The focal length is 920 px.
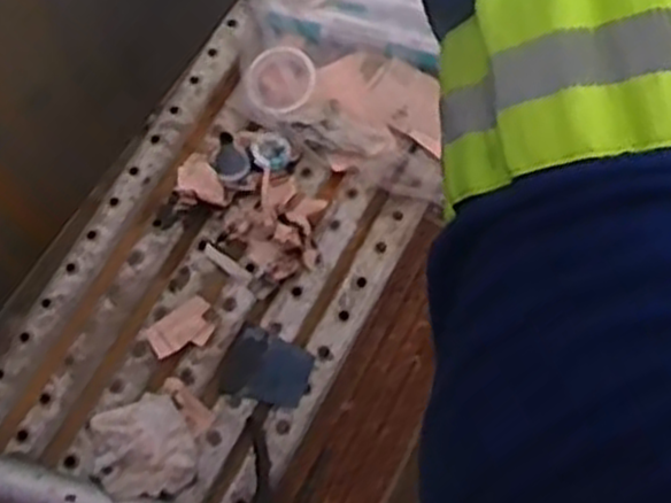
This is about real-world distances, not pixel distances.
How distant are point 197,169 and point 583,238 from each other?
1013 millimetres

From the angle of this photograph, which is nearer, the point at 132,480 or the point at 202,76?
the point at 132,480

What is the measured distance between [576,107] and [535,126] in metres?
0.010

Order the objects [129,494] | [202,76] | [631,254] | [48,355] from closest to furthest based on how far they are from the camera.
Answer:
[631,254]
[129,494]
[48,355]
[202,76]

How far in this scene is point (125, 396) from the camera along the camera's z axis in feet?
3.630

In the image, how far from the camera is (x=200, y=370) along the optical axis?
3.692 feet

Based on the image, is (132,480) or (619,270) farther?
(132,480)

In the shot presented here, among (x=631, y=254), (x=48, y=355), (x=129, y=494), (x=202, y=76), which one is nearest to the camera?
(x=631, y=254)

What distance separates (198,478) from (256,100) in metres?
0.509

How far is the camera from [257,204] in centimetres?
116.7

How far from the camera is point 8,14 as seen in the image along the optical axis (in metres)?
0.281

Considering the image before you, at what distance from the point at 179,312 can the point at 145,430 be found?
6.10 inches

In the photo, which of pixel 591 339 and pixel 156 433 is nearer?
pixel 591 339

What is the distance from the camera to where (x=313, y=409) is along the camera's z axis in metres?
1.110

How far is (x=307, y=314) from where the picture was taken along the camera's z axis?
3.767ft

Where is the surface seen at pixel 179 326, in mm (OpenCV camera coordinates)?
(-196, 95, 1152)

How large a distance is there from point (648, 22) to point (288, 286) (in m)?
0.966

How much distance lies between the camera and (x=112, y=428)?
106.4cm

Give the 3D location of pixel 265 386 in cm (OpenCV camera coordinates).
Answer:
(-8.6, 16.6, 112.5)

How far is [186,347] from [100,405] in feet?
0.416

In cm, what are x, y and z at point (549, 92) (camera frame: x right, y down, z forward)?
(5.1, -3.8, 21.7)

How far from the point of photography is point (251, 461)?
3.545 feet

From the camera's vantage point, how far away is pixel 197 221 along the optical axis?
119.9cm
